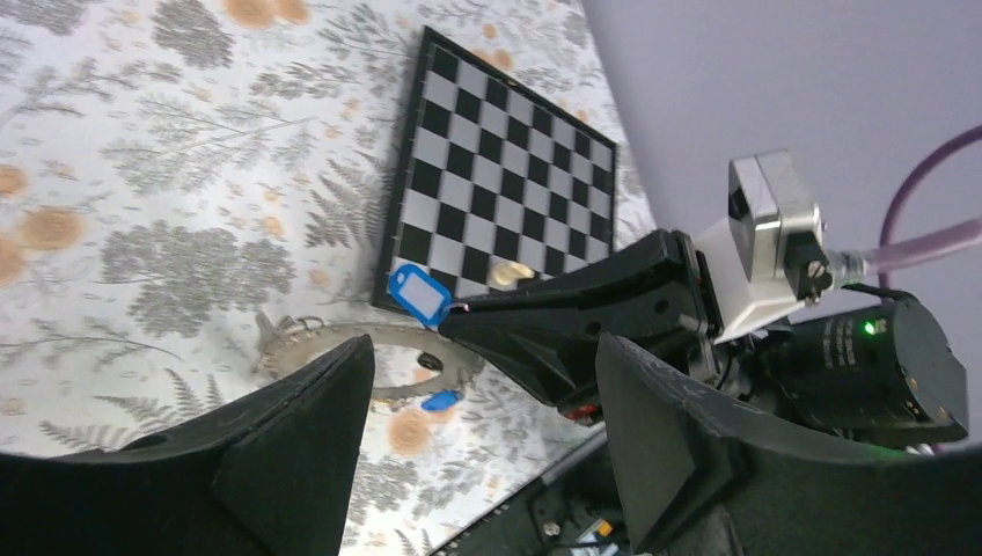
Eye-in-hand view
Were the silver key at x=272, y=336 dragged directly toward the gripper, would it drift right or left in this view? right
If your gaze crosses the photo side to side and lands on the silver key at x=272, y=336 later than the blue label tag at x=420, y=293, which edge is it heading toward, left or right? left
